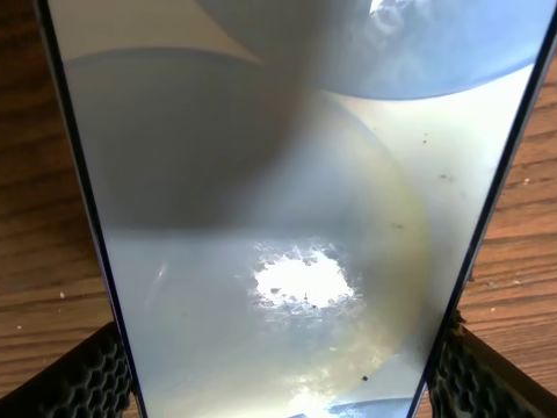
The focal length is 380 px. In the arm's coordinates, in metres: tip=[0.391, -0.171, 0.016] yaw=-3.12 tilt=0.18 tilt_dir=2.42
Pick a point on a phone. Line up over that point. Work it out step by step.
Phone: pixel (294, 129)
Spot straight below the gripper: (261, 343)
Offset right in the image ~ 0.005 m
Offset up in the image ~ 0.058 m
Image right, in the arm's axes = (cos(yaw), sin(yaw)) = (cos(-3.12), sin(-3.12)) = (-1.000, -0.022)
Image up, in the arm's axes = (-sin(yaw), cos(yaw)) = (0.022, -1.000)
Move = offset right * image right + offset up * image up = 0.005 * (-1.000, -0.022) + 0.058 * (0.022, -1.000) = (-0.004, -0.058) m
New position = tip + move = (0.391, -0.171) + (-0.004, -0.058) = (0.387, -0.229) m
Distance to move = sqrt((-0.004)**2 + (-0.058)**2) = 0.058 m
Lined up to begin with (within 0.02 m)? 0.058 >= 0.02, so no
